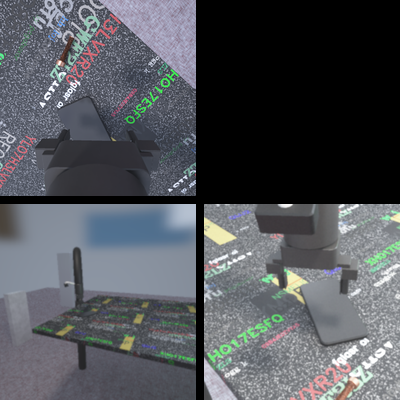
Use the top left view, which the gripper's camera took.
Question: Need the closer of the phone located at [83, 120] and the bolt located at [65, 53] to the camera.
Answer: The bolt

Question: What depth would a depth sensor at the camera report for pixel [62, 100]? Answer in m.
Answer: ~0.236 m

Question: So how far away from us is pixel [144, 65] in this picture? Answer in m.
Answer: ~0.216 m

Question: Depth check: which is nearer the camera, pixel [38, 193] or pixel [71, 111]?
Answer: Pixel [71, 111]

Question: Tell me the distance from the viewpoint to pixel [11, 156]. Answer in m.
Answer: ~0.275 m

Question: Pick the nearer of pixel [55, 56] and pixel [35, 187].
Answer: Pixel [55, 56]

